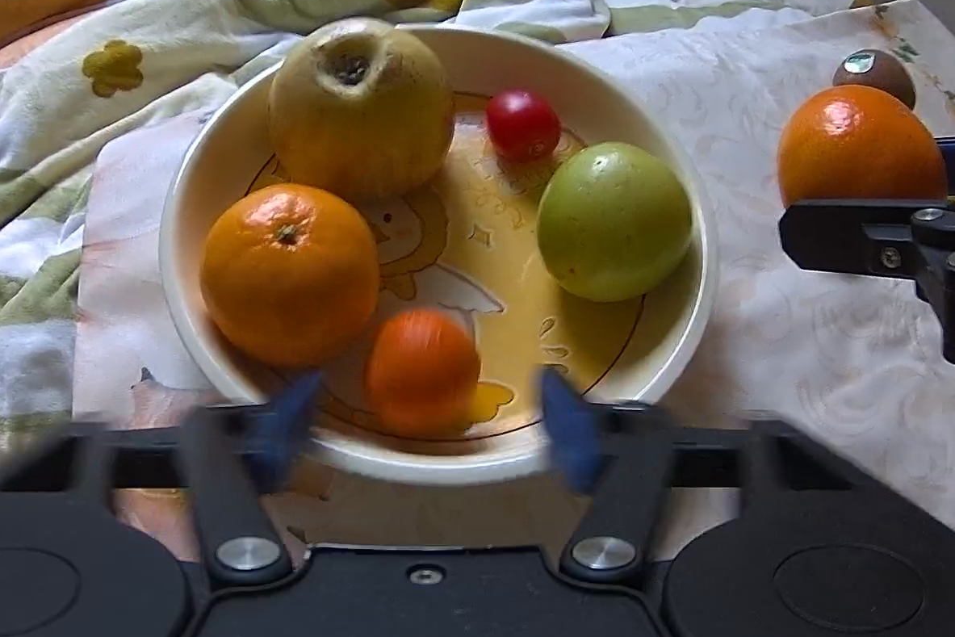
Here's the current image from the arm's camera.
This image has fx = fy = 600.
Taking depth into account, the small red fruit seen at column 521, row 121 and the large green apple seen at column 360, row 95 are 0.073 m apart.
Side to side, the width of the big orange seen at column 288, row 266 is about 0.054 m.
From the image, the width of the small red fruit seen at column 521, row 121 is estimated at 0.030 m.
